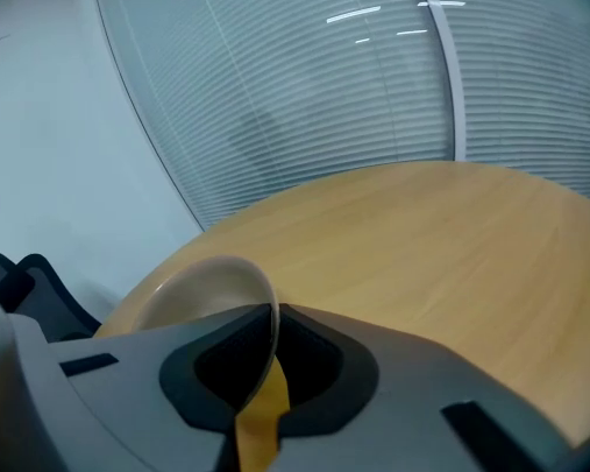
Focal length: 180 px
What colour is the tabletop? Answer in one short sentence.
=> The tabletop is a light wood brown.
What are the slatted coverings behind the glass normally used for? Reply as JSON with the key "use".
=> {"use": "blocking light and giving privacy"}
Say the depth of the bowl at column 204, row 289. [inches] Leave out the unit.
=> 5.9
Is the surface at column 396, row 134 at a shallower depth than the surface at column 435, row 296?
=> no
Give the 3D distance separating the surface at column 378, row 177 and the bowl at column 204, row 289. [inches] Leave out the unit.
=> 14.5
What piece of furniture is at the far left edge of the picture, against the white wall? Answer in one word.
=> Chair
